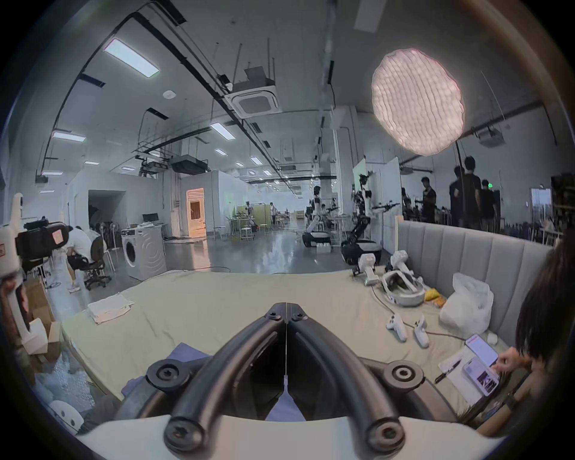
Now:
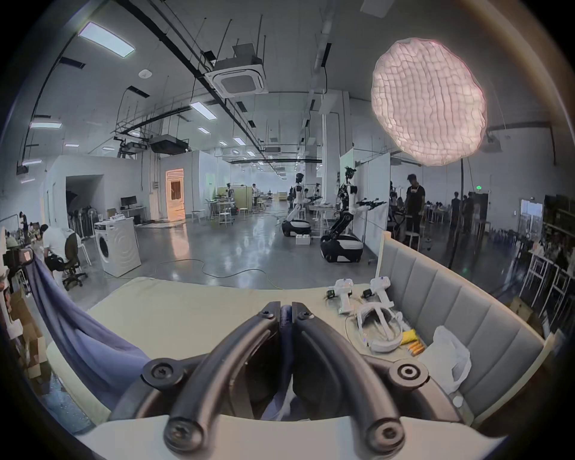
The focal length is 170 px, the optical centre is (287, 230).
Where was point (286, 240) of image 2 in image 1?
[307, 250]
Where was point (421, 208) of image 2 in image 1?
[435, 211]
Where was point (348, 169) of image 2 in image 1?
[361, 176]
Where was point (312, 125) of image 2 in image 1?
[324, 142]
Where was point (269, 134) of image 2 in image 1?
[284, 153]
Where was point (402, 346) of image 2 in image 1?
[426, 301]
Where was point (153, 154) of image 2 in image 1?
[173, 174]
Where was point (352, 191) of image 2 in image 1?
[367, 196]
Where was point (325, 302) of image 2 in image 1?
[351, 279]
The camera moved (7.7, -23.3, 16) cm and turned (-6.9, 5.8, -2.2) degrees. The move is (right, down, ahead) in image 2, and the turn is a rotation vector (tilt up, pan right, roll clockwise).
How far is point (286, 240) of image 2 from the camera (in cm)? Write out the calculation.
Same point in image 1: (307, 250)
Lens distortion: small
With the camera's turn undone = (307, 250) rotated by (6.9, -5.8, 2.2) degrees = (289, 230)
Shift in y = 230 − 240 = -10 px
Pixels from centre = 230 − 230 = 0 px
Depth = (focal length × move down − pixels from centre × move ahead) ÷ shift = (170 × (-23.3) − 0 × 16) ÷ (-10) = (-3961 − 0) ÷ (-10) = -3961 ÷ (-10) = 396.1 cm
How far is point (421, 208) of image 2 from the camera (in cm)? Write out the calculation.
Same point in image 1: (435, 211)
Lens distortion: too large to triangulate
Depth ≈ 313.4 cm
